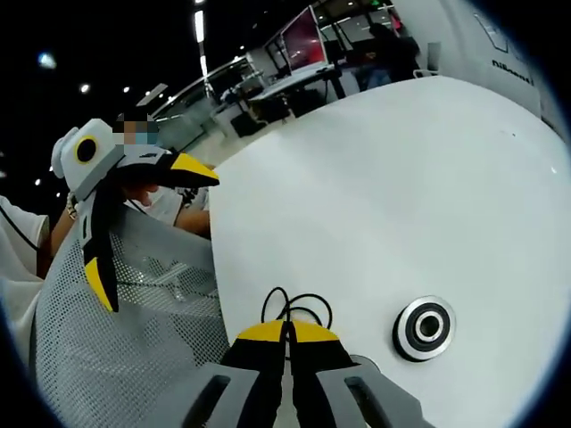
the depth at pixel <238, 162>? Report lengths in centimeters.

40.4 cm

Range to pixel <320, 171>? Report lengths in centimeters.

25.0 cm

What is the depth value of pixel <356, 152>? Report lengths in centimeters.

24.9 cm

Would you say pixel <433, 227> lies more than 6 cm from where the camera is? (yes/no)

yes

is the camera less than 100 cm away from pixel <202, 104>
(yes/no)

no

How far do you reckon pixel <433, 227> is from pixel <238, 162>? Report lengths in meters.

0.392 m

